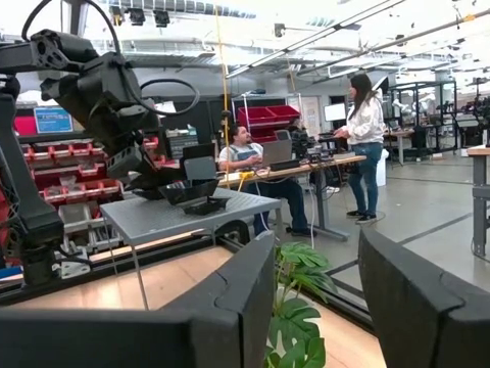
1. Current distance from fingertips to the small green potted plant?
about 257 mm
